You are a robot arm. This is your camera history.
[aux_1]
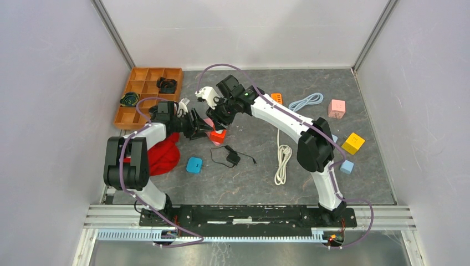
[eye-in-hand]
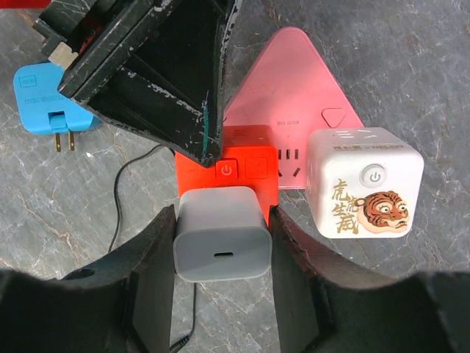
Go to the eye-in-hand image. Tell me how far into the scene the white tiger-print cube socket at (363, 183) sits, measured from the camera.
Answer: Approx. 18.1 cm
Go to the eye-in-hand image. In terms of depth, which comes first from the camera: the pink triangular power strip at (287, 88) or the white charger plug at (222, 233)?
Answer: The white charger plug
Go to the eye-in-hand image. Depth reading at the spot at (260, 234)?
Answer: Approx. 13.2 cm
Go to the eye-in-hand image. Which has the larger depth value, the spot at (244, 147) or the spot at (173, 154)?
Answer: The spot at (173, 154)
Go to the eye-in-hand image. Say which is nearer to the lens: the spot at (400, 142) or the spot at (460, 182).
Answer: The spot at (400, 142)
